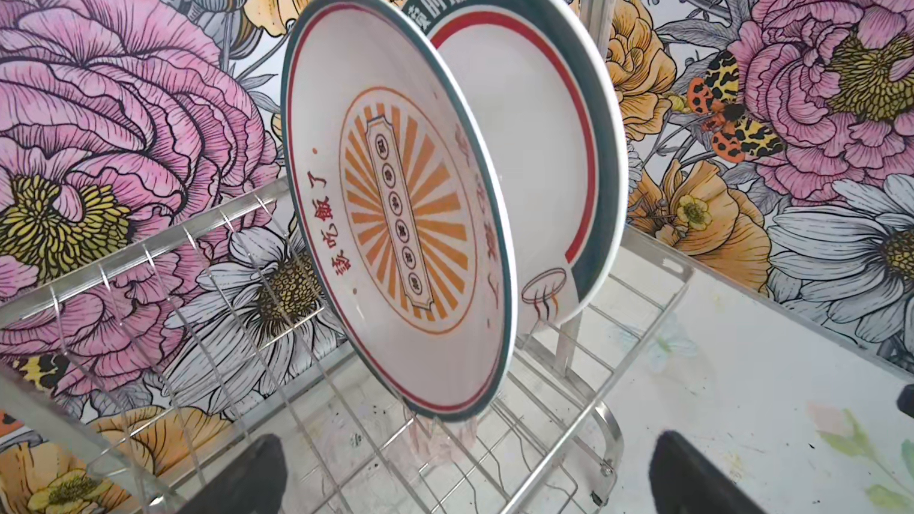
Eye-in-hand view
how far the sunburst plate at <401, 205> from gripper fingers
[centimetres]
13.5 cm

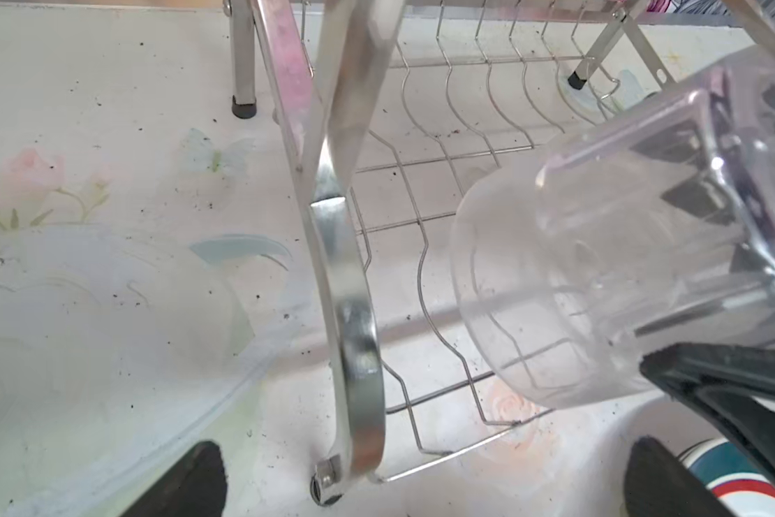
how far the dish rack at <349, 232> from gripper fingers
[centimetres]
6.3 cm

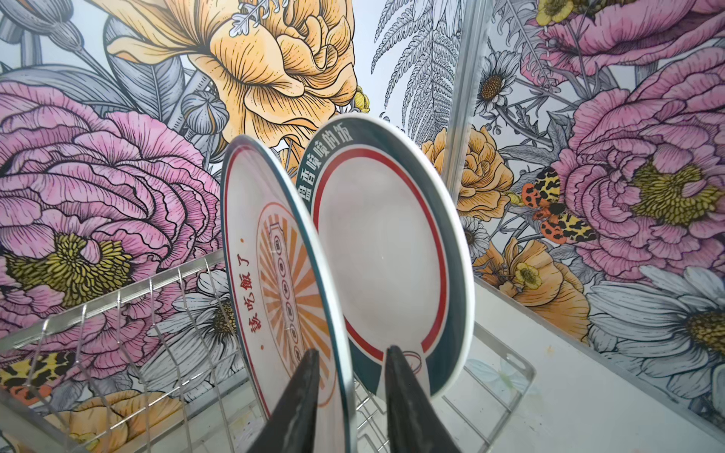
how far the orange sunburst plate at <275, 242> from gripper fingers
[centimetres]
10.0 cm

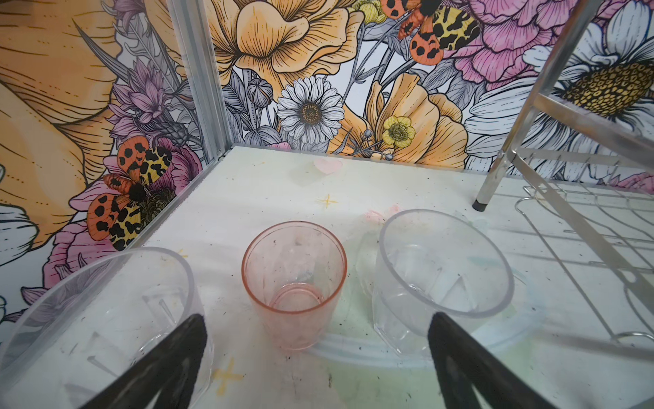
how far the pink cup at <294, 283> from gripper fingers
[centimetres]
14.6 cm

